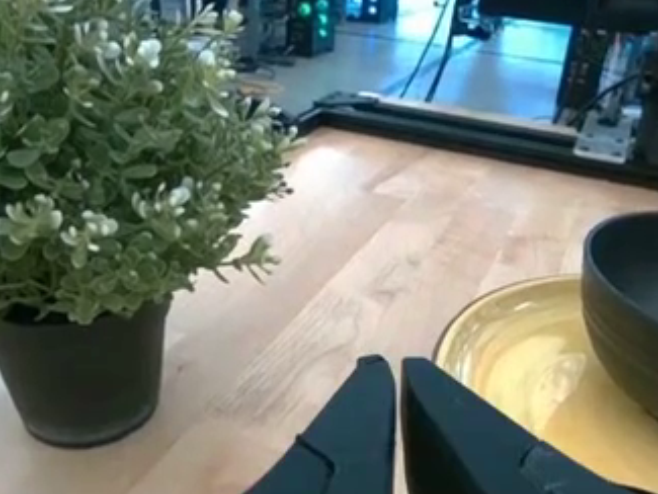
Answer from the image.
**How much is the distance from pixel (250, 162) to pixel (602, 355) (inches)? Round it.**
7 inches

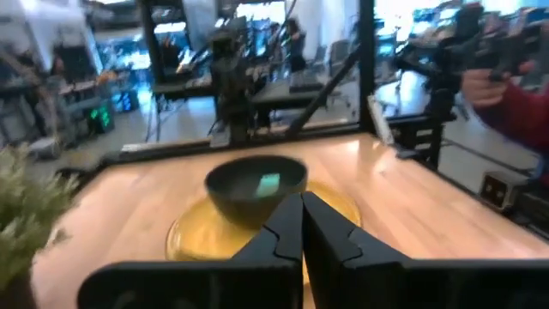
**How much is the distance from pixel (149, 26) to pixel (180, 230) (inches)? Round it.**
39 inches

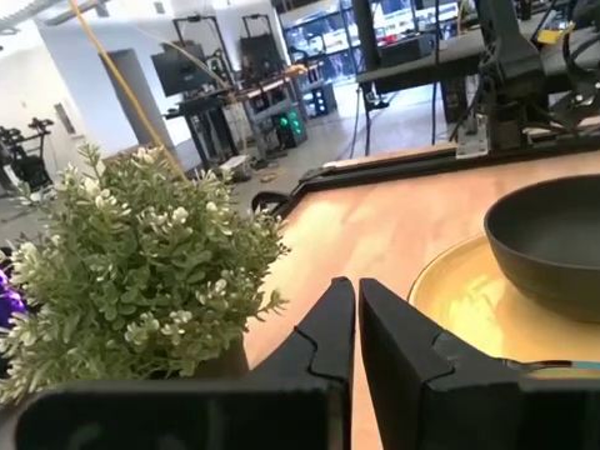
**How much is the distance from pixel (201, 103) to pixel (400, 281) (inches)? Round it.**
166 inches

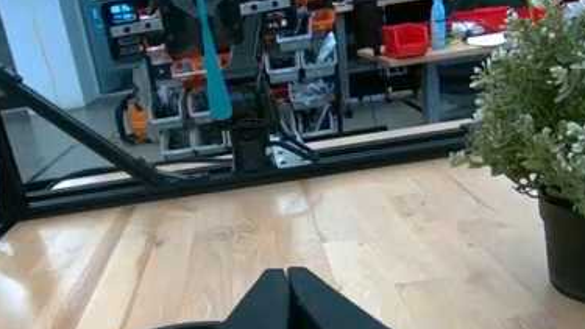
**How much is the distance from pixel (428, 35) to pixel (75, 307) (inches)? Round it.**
78 inches

